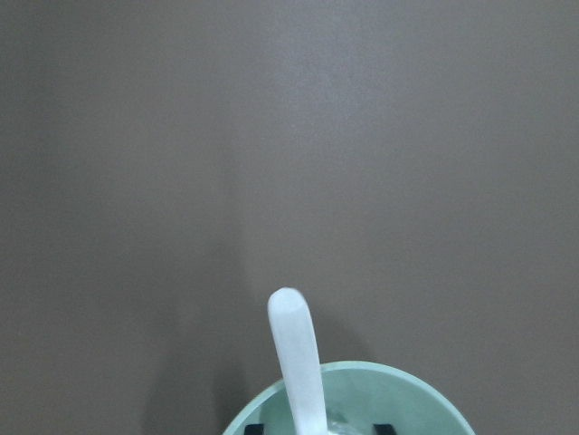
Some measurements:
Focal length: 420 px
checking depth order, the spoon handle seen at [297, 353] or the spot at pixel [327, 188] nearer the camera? the spoon handle seen at [297, 353]
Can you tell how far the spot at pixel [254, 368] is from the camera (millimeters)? 245 mm
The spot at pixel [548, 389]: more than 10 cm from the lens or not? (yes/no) yes
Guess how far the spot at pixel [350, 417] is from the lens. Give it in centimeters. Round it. 21 cm
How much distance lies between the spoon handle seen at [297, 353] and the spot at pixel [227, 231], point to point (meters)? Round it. 0.09 m
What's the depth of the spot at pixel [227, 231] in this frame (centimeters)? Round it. 26 cm
